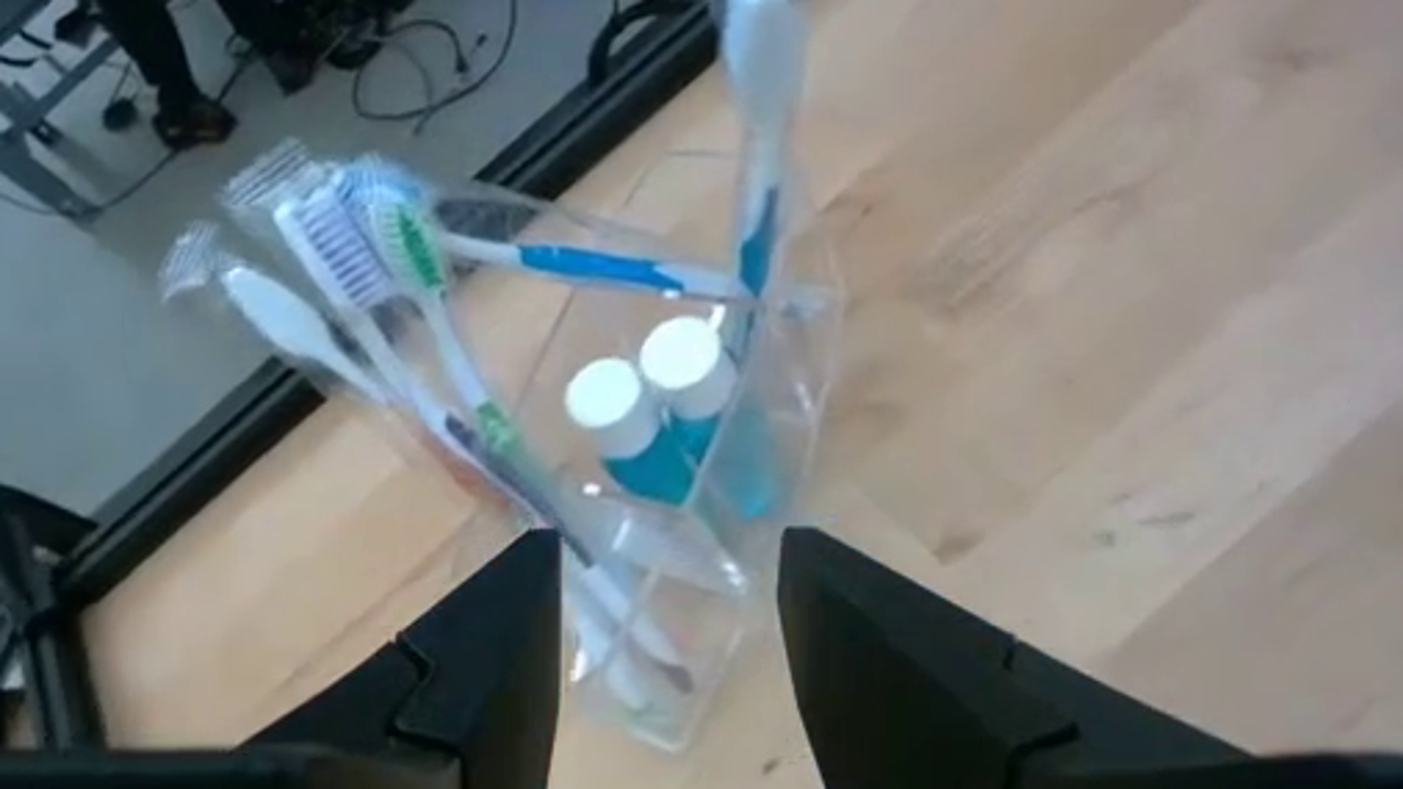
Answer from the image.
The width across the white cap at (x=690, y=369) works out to 28 mm.
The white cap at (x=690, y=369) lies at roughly 238 mm from the camera.
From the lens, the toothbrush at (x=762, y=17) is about 178 mm away.
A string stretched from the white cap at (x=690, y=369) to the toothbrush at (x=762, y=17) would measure 91 mm.
